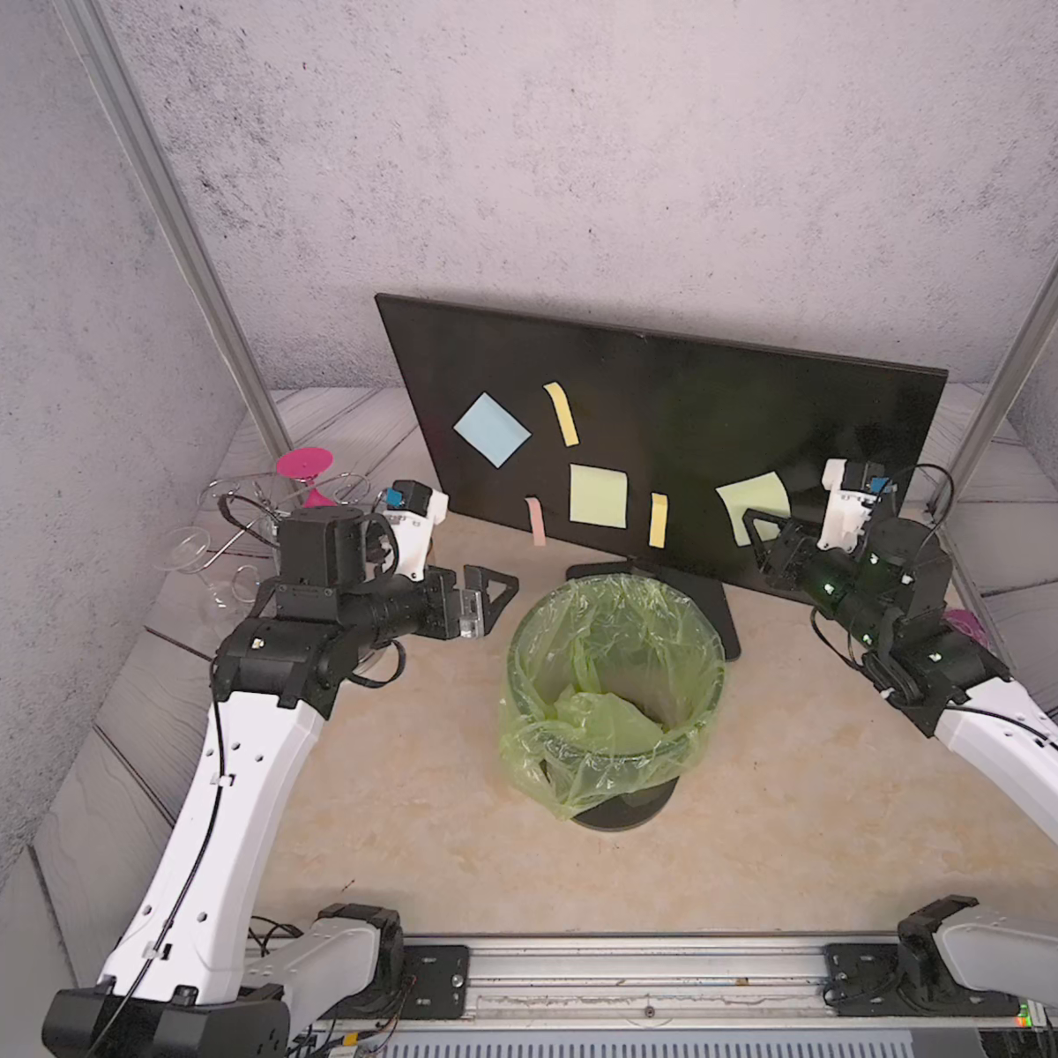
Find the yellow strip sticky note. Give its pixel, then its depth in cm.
(569, 431), 77.2 cm
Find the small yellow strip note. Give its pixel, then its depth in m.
(659, 502), 0.822 m
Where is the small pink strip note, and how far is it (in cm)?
(538, 525), 93.1 cm
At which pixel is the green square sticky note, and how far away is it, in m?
(598, 495), 0.829 m
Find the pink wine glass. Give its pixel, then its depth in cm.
(309, 462), 91.1 cm
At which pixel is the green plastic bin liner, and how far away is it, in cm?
(614, 679), 88.3 cm
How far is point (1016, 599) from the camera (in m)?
1.07
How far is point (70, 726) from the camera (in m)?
0.70
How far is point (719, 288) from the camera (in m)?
0.96
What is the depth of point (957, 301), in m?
0.97
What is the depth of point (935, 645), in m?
0.56
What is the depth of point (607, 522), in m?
0.84
